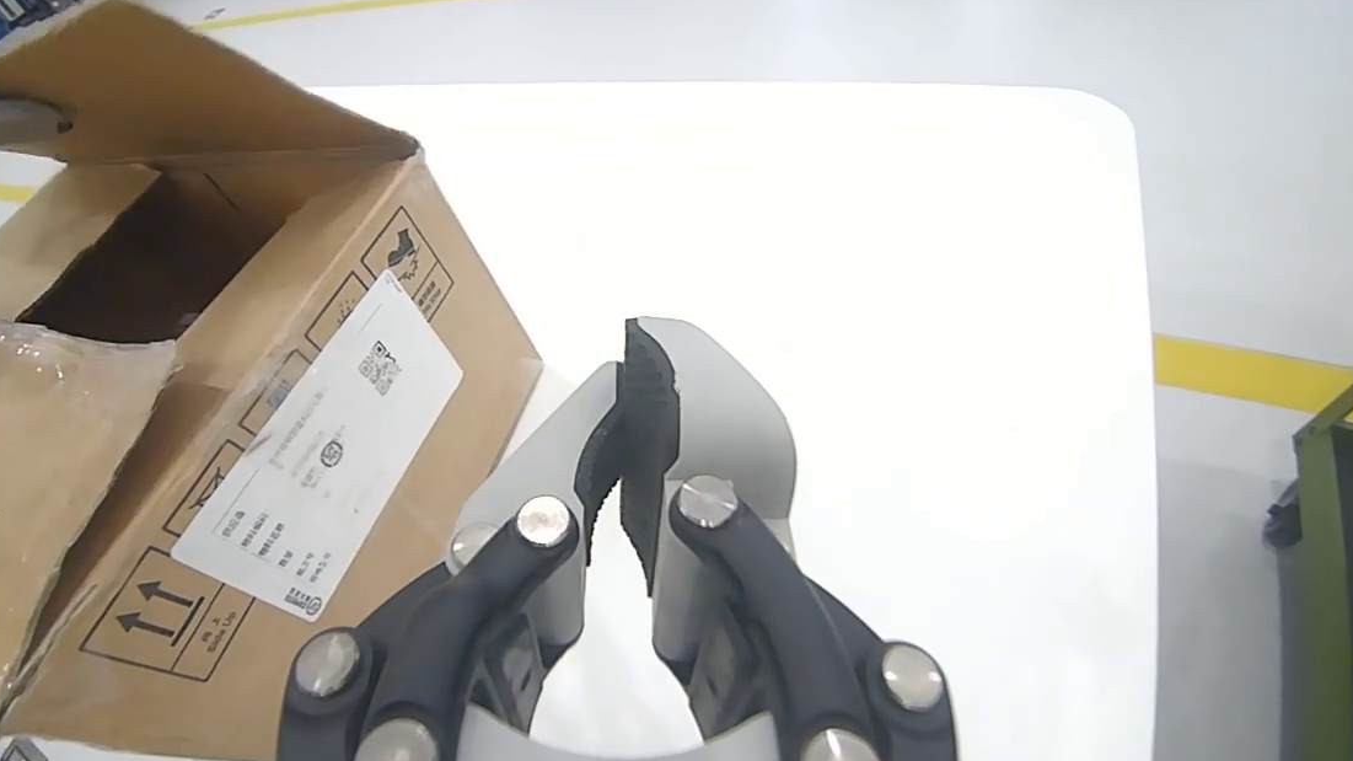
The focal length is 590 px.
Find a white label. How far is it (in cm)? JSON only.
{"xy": [286, 523], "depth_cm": 21.8}
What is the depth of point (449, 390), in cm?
28.5
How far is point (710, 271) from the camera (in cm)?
39.6
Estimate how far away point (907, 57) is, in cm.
154.4
